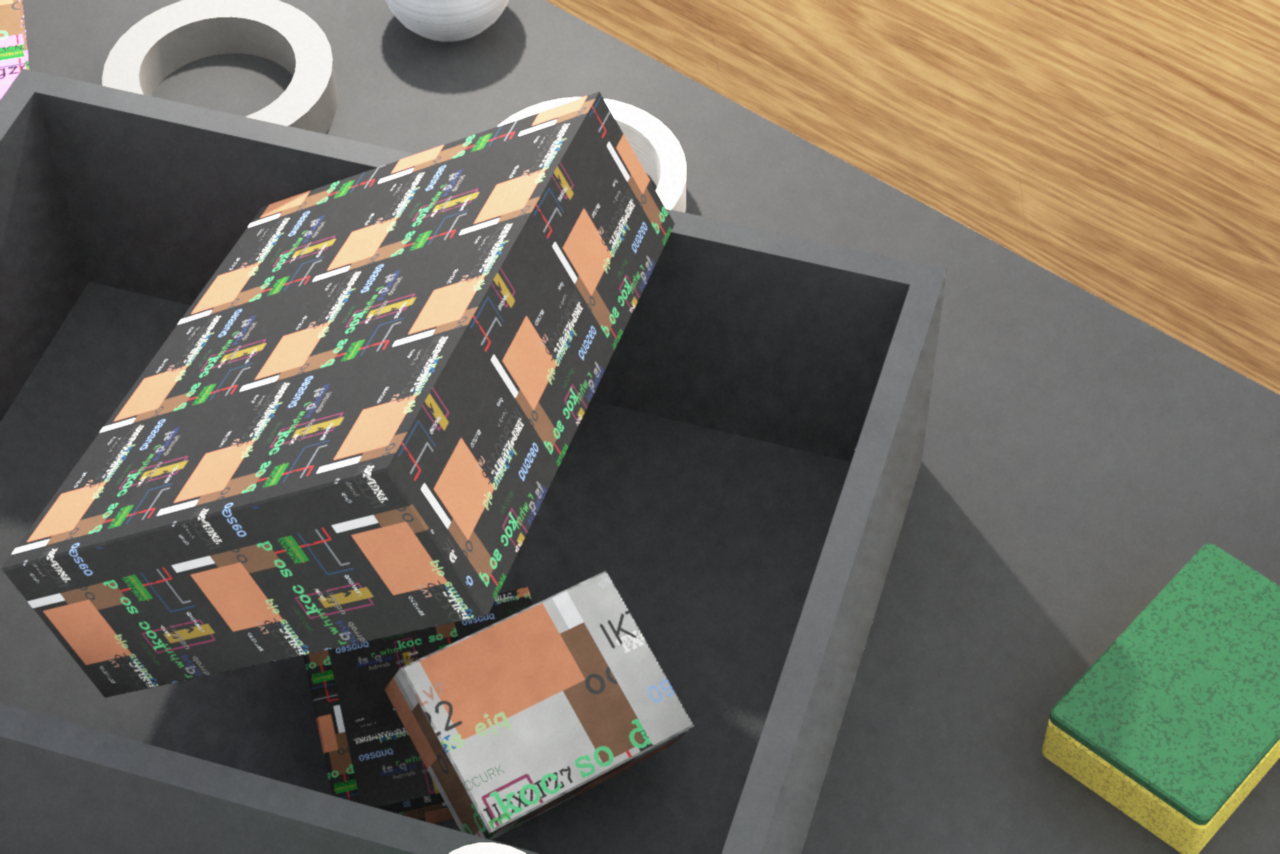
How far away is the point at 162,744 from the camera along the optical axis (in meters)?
0.912

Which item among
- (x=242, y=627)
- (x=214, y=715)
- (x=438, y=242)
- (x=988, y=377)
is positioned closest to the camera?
(x=242, y=627)

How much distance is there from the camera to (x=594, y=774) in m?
0.849

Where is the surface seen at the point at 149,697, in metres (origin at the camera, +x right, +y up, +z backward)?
(-0.195, -0.107, -0.926)

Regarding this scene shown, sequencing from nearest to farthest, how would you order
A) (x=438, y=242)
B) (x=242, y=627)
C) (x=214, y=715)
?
(x=242, y=627)
(x=438, y=242)
(x=214, y=715)

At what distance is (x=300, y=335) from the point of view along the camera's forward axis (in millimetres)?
835

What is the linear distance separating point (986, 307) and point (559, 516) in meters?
0.225

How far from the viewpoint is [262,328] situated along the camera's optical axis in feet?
2.816

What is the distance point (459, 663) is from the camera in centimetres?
85.0

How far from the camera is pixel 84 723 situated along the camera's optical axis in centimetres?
91.8

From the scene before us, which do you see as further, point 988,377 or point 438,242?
point 988,377

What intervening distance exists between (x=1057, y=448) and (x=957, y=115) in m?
0.598

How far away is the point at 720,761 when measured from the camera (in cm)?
90.4

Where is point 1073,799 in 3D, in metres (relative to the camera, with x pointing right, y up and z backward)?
(0.166, -0.143, -0.895)

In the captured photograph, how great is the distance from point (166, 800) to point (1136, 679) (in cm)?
36.8

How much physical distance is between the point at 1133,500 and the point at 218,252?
41.0 centimetres

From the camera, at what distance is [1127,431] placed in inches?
39.72

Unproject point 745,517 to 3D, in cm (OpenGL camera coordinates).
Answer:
(4.4, -3.8, -97.8)

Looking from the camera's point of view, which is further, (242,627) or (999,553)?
(999,553)

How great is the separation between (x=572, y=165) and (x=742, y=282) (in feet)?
0.355

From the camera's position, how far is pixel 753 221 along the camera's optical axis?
42.98 inches

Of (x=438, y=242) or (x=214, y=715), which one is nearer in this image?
(x=438, y=242)

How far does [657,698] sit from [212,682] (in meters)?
0.187
